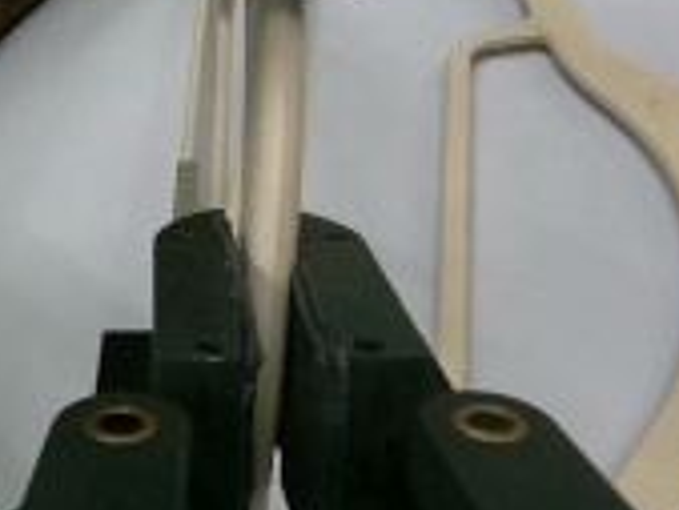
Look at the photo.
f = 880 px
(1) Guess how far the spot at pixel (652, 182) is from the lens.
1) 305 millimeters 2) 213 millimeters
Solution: 2)
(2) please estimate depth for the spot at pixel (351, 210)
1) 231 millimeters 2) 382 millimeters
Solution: 1)
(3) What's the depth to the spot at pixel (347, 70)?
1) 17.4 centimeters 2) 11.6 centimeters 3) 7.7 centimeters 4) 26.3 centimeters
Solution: 4)
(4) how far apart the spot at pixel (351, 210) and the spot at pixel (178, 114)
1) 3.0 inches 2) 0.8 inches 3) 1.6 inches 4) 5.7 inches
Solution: 1)
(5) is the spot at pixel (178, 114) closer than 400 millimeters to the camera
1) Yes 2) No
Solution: 1)
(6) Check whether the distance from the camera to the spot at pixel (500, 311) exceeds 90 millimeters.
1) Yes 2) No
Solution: 1)
